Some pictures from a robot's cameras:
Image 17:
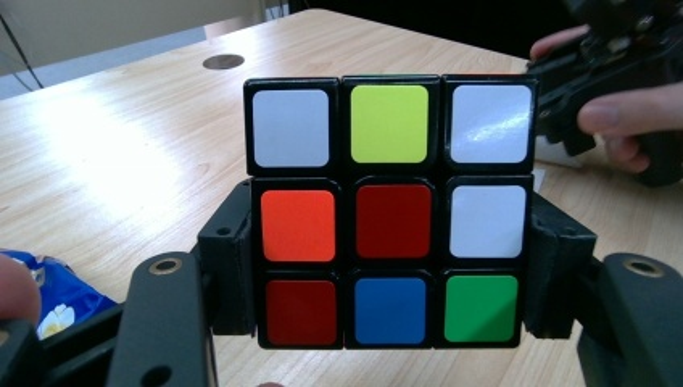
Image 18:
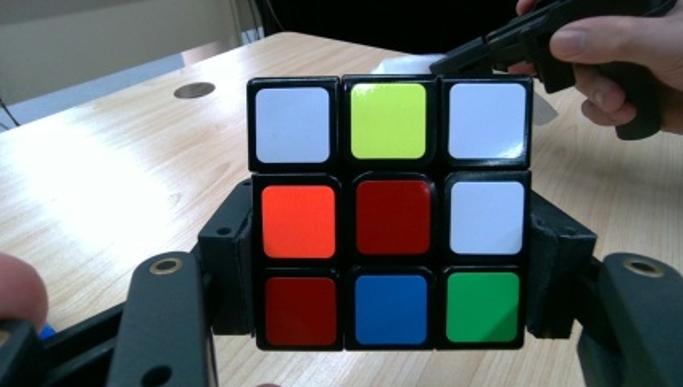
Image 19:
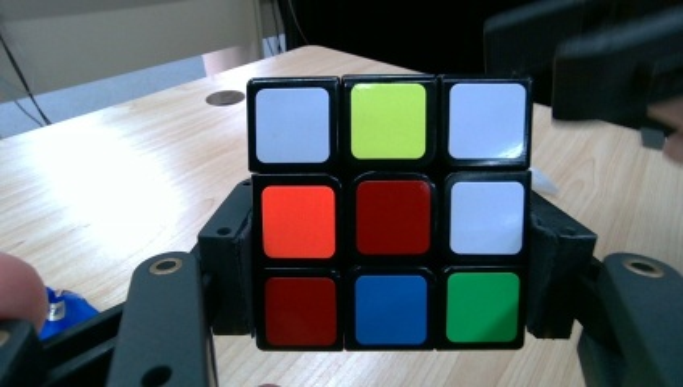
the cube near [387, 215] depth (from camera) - 3.0 inches
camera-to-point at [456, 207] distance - 2.9 inches
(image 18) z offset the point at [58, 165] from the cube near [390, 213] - 9.1 inches
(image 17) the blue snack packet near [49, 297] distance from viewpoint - 6.0 inches
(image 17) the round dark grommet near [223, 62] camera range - 16.4 inches
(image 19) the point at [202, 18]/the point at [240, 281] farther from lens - the point at [202, 18]
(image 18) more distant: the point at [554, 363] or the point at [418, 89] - the point at [554, 363]
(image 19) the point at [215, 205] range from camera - 11.0 inches
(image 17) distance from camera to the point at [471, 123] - 2.8 inches
